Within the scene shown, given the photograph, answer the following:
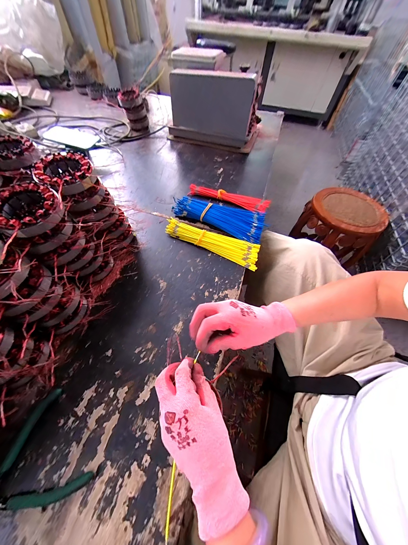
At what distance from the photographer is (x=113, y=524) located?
9.02 inches

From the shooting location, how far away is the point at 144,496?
0.790ft

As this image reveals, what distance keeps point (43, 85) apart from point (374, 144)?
1.859 metres

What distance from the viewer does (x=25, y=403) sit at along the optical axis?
0.963ft

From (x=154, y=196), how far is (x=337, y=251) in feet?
3.324

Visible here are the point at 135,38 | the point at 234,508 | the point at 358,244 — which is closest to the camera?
the point at 234,508

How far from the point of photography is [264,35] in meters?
1.698

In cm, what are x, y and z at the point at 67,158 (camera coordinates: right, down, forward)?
(-23.9, -20.0, 33.0)

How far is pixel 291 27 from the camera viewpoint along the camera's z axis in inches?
62.47

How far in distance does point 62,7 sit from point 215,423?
2.142m

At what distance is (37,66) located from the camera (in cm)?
98.2

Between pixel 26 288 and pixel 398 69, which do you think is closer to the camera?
pixel 26 288

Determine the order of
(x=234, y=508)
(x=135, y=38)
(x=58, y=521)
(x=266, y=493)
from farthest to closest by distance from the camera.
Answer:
1. (x=135, y=38)
2. (x=266, y=493)
3. (x=58, y=521)
4. (x=234, y=508)

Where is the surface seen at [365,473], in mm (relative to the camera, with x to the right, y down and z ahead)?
(203, 252, 236)

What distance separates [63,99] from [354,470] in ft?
5.419

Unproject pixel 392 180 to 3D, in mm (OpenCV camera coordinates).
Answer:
(866, -421, 864)

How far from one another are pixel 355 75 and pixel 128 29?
6.759 ft

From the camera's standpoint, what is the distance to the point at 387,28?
143.3cm

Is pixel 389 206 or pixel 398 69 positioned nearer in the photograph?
pixel 389 206

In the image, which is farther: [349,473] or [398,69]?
[398,69]

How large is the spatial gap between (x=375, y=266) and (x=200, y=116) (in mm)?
1051

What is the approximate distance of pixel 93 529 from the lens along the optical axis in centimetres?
22.8

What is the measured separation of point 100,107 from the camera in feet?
2.890
